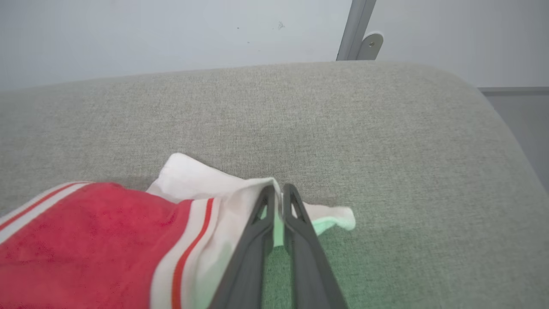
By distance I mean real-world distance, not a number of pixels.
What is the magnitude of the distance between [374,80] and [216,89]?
0.18 meters

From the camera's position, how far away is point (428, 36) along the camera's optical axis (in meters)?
0.44

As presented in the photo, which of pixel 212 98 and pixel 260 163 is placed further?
pixel 212 98

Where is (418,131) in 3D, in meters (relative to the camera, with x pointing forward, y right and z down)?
(0.216, 0.149, -0.024)

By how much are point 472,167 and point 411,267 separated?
12.4cm

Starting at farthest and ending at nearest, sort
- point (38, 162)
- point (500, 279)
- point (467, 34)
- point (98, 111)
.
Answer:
1. point (467, 34)
2. point (98, 111)
3. point (38, 162)
4. point (500, 279)

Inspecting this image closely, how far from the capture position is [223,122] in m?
0.21

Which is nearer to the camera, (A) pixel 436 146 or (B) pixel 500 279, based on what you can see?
(B) pixel 500 279

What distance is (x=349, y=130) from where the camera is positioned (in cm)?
21.0

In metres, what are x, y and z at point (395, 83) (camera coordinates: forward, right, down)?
(0.241, 0.139, -0.082)

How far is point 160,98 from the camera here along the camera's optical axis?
217 millimetres

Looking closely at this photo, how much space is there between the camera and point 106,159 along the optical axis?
18.2cm

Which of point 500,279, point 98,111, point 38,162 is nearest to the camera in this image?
point 500,279

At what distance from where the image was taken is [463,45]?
46.8 centimetres

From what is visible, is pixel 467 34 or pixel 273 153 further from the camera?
pixel 467 34

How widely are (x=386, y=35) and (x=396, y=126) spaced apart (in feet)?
1.01

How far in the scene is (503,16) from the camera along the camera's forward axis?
0.41 meters

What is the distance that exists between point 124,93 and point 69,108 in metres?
0.06

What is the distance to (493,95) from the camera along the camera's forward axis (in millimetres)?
650

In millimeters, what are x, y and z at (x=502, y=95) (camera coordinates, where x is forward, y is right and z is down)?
(661, 750, -191)

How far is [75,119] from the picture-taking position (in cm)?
20.3

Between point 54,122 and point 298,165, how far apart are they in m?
0.24

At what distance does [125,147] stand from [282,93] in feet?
0.52
